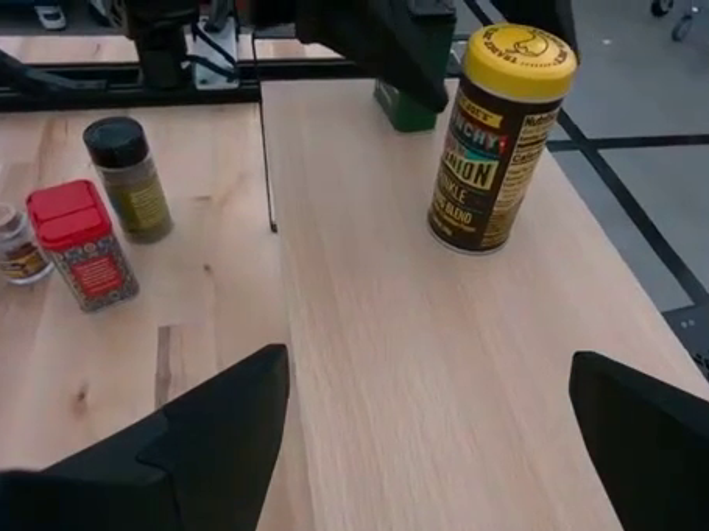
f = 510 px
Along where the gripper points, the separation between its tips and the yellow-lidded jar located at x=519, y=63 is 132 mm.
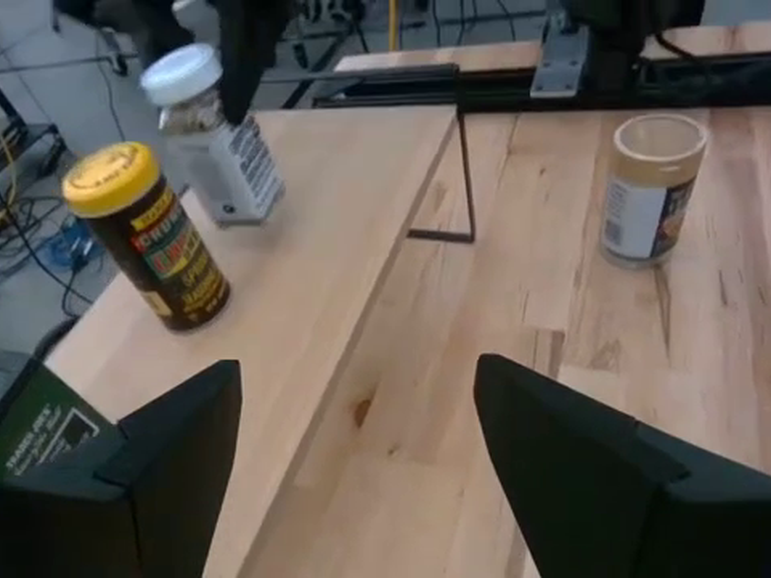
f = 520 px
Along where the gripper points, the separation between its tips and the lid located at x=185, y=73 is 202 mm.
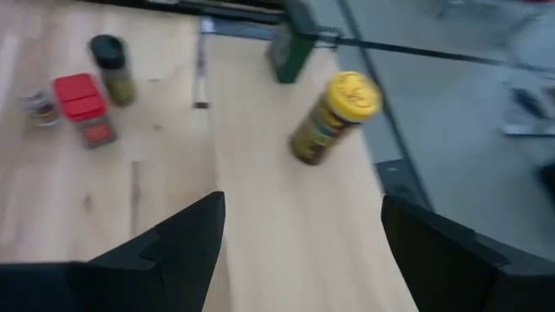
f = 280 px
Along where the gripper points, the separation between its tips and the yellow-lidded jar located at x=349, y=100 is 145 mm.
